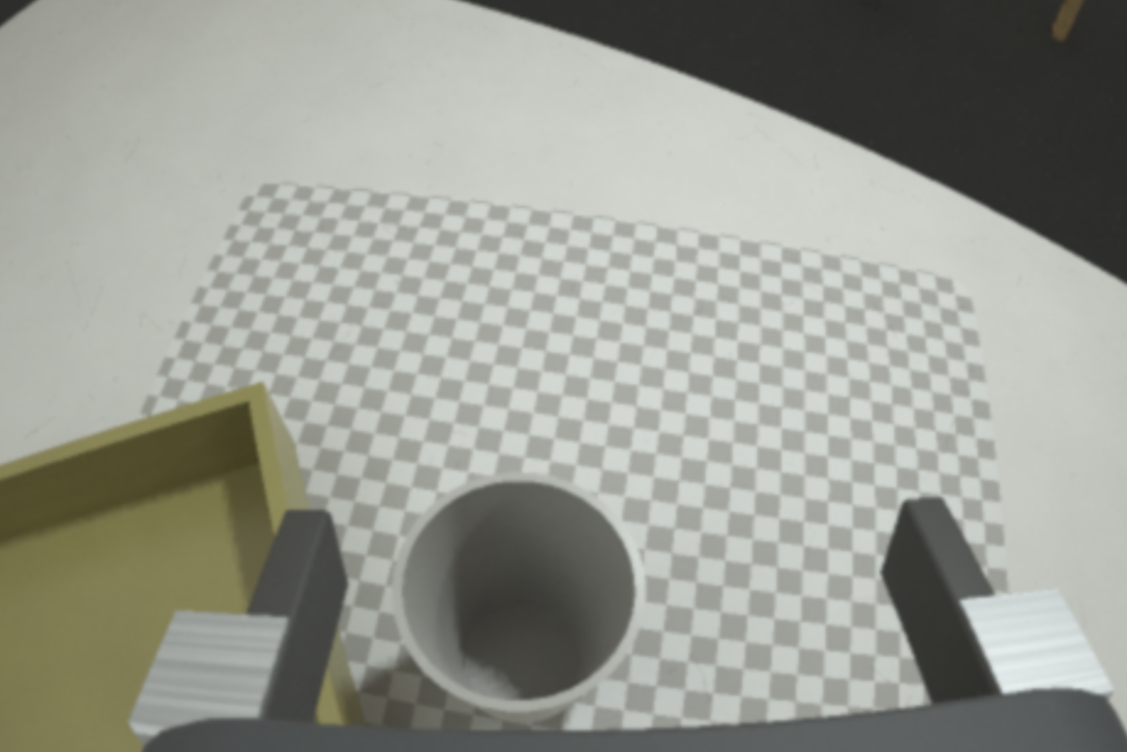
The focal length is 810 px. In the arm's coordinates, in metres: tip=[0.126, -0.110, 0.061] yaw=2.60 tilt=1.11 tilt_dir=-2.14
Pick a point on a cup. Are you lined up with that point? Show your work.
Cup: at (518, 594)
Spot straight below the gripper: (582, 683)
Gap right in the image ≈ -0.022 m
Gap up in the image ≈ 0.048 m
Image right, in the arm's axes = (cos(yaw), sin(yaw)) = (cos(2.60), sin(2.60)) = (-0.857, 0.516)
Image up, in the arm's axes = (-sin(yaw), cos(yaw)) = (-0.516, -0.857)
Move = gap right × image right + gap up × image up = -0.022 × (-0.857, 0.516) + 0.048 × (-0.516, -0.857) = (-0.006, -0.052) m
Goal = tip + move = (0.126, -0.110) + (-0.006, -0.052) = (0.120, -0.162) m
Length of the move = √((-0.006)² + (-0.052)²) = 0.052 m
Lined up (within 0.02 m)? 0.052 ≥ 0.02, so no
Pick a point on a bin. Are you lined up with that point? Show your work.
Bin: at (30, 652)
Spot straight below the gripper: (582, 683)
Gap right in the image ≈ -0.242 m
Gap up in the image ≈ 0.011 m
Image right, in the arm's axes = (cos(yaw), sin(yaw)) = (cos(2.60), sin(2.60)) = (-0.857, 0.516)
Image up, in the arm's axes = (-sin(yaw), cos(yaw)) = (-0.516, -0.857)
Move = gap right × image right + gap up × image up = -0.242 × (-0.857, 0.516) + 0.011 × (-0.516, -0.857) = (0.202, -0.134) m
Goal = tip + move = (0.126, -0.110) + (0.202, -0.134) = (0.328, -0.244) m
Length of the move = √(0.202² + (-0.134)²) = 0.242 m
Lined up (within 0.02 m)? 0.242 ≥ 0.02, so no
